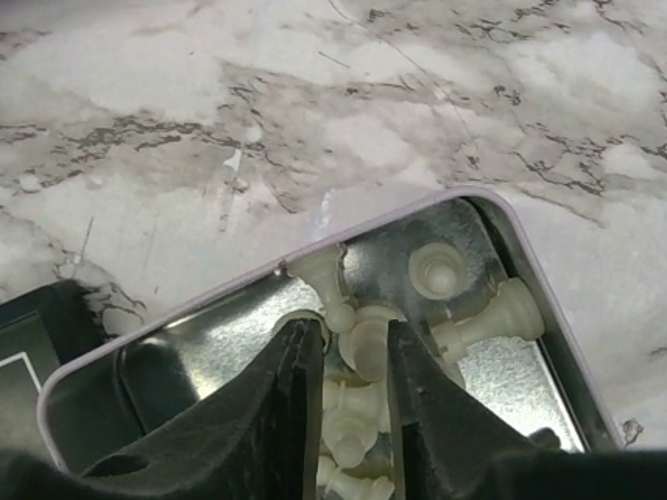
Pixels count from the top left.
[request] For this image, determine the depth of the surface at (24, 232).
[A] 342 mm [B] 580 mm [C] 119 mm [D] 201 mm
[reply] D
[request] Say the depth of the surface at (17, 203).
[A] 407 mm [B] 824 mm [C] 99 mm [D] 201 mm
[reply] D
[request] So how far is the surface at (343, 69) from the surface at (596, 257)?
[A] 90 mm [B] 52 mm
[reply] A
